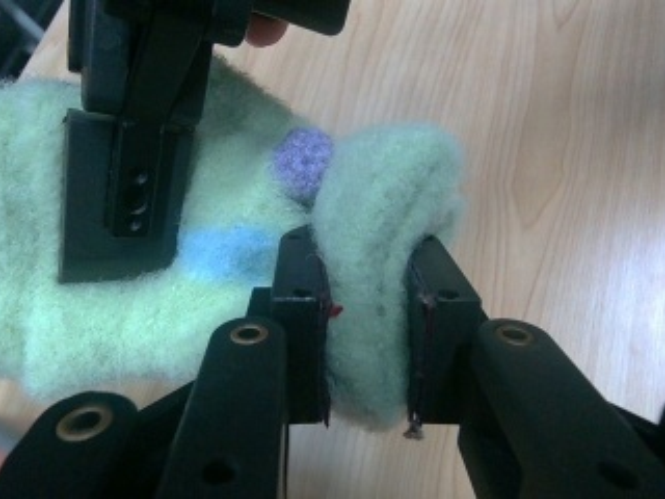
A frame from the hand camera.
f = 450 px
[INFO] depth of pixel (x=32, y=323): 8.9 centimetres
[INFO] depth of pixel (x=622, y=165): 22.2 centimetres
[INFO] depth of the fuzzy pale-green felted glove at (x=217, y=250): 9.9 centimetres
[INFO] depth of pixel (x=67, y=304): 9.2 centimetres
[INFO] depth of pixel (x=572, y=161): 23.0 centimetres
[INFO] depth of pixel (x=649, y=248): 20.4 centimetres
